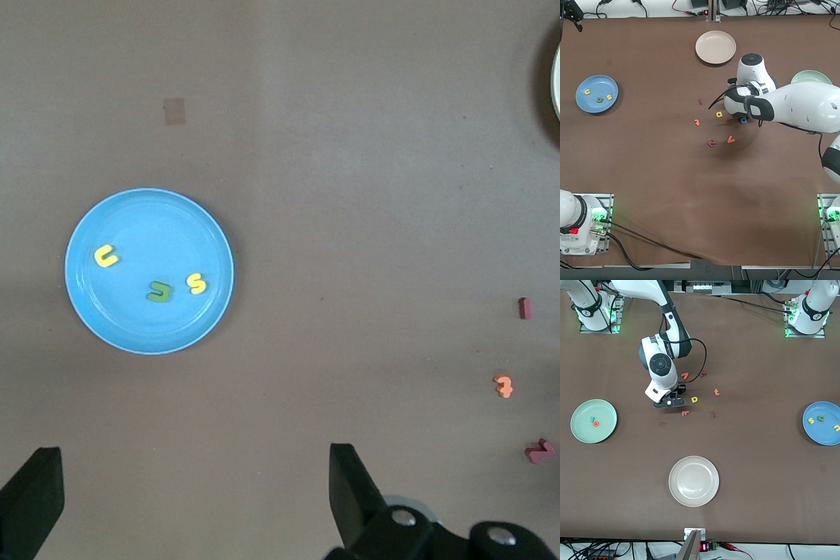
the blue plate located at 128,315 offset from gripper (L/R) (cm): left: 11.2
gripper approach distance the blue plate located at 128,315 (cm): 39.5
